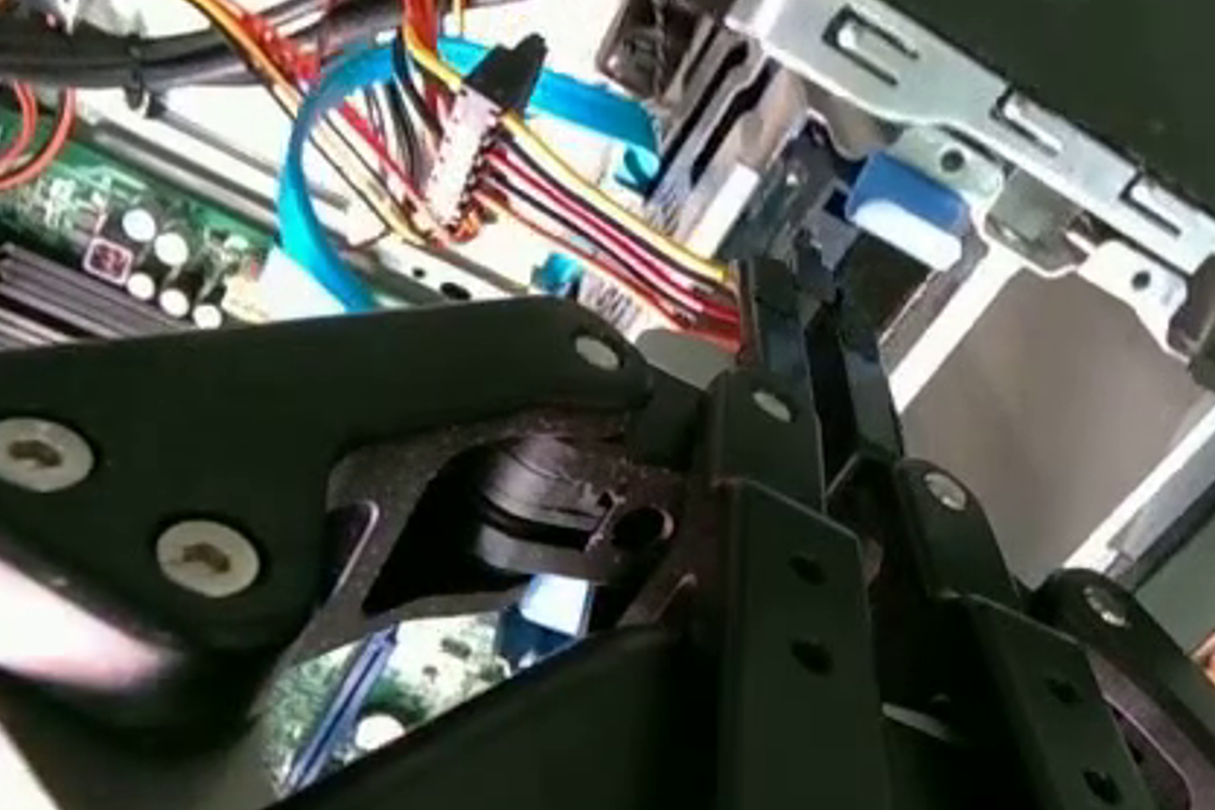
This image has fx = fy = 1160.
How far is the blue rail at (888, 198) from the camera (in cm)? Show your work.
Actual size ≈ 1.9 cm
Endpoints: (845, 174), (962, 239)
Apparent size = √((962 - 845)² + (239 - 174)²) = 134 px
Distance = focal length · actual size / apparent size = 1160 · 1.9 / 134 = 16.4 cm
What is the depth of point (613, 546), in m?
0.114
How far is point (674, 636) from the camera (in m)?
0.090
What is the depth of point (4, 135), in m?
0.294
